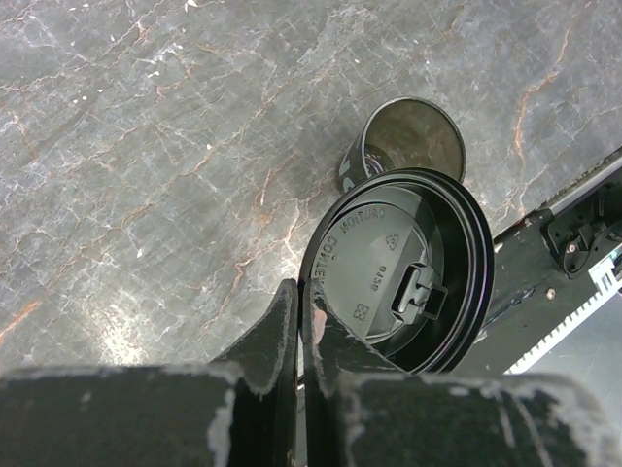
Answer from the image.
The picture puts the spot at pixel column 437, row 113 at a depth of 12.6 inches.
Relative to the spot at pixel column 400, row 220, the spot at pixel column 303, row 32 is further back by 8.6 inches.
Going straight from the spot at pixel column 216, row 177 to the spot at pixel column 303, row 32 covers 6.4 inches.
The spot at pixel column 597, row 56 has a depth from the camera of 20.0 inches.
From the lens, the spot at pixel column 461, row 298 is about 7.1 inches away.
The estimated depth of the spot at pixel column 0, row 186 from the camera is 12.2 inches.
